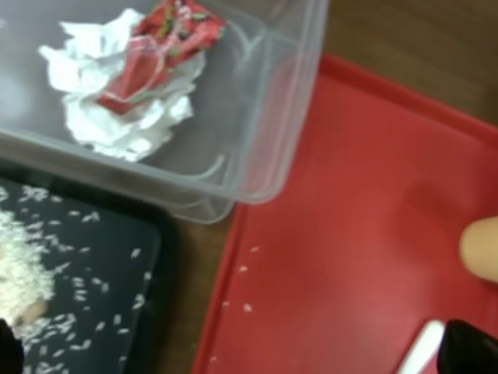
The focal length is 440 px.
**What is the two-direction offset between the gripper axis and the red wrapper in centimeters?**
Left by 4.0 centimeters, then up by 3.1 centimeters.

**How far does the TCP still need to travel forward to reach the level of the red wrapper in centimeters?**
30.0 centimeters.

